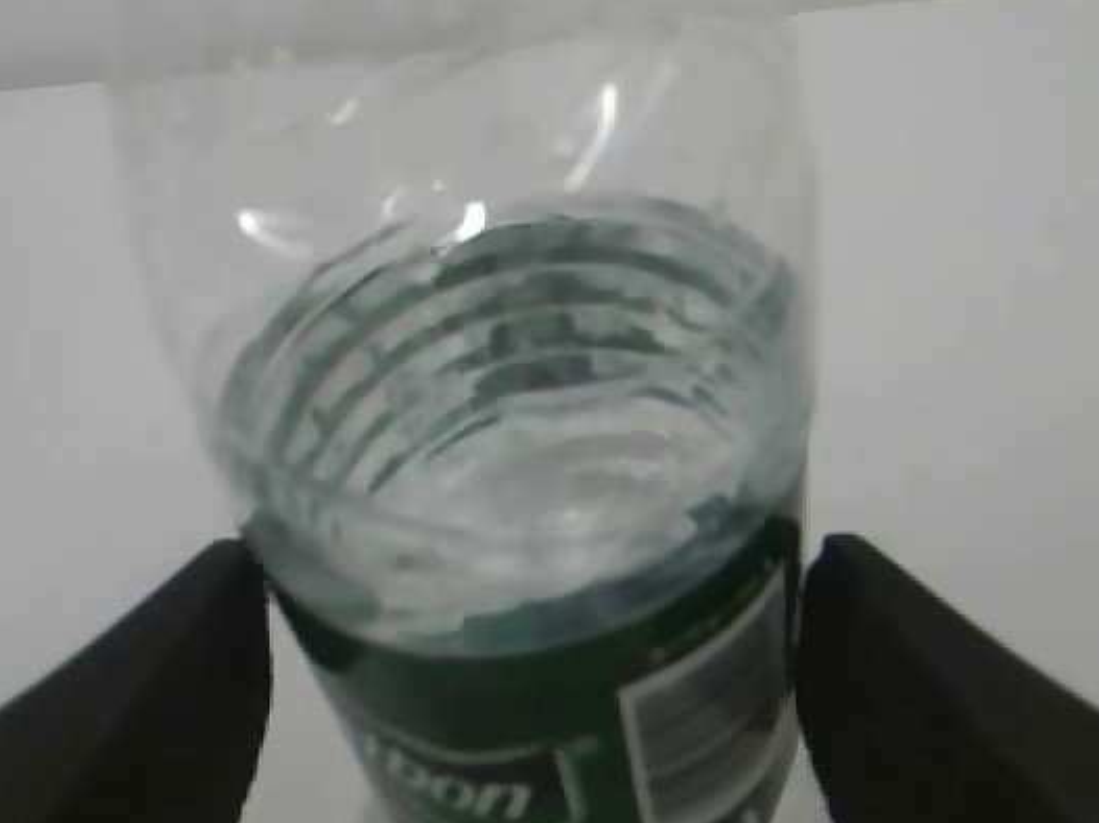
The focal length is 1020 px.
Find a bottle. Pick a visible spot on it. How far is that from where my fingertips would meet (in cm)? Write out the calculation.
Where the fingertips would meet: at (526, 572), depth ≈ 12.1 cm
Bottle: at (469, 166), depth ≈ 30.2 cm
Forward = object depth - fingertip depth = 30.2 - 12.1 = 18.1 cm
Right of the fingertips ≈ -1.9 cm
Down from the fingertips ≈ -8.2 cm
Total distance = √(forward² + right² + down²) = √(18.1² + (-1.9)² + (-8.2)²) = 20.0 cm
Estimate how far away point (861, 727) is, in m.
0.101
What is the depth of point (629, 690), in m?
0.083
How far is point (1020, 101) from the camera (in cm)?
27.7
